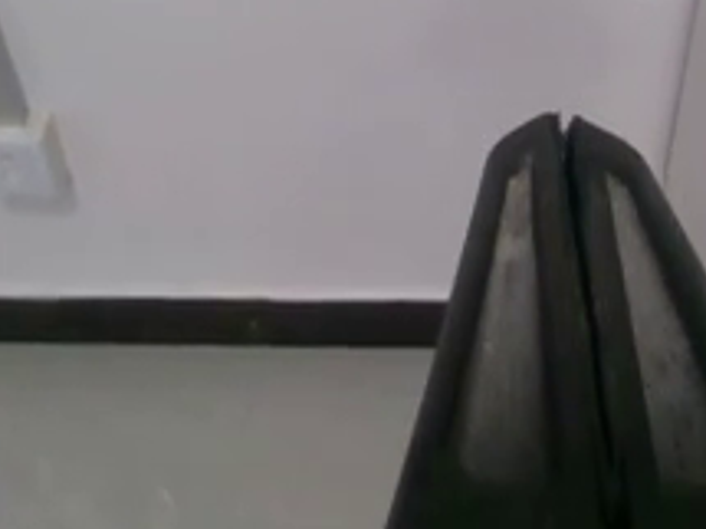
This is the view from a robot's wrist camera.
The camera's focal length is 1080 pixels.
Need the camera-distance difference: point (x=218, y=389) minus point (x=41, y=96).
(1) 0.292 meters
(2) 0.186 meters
2
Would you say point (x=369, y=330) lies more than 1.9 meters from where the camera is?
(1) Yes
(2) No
2
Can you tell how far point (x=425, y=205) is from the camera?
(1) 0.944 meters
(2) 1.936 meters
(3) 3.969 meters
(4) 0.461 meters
1
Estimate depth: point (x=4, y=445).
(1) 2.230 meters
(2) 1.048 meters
2
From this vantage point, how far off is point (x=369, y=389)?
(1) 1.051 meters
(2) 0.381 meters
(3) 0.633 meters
1
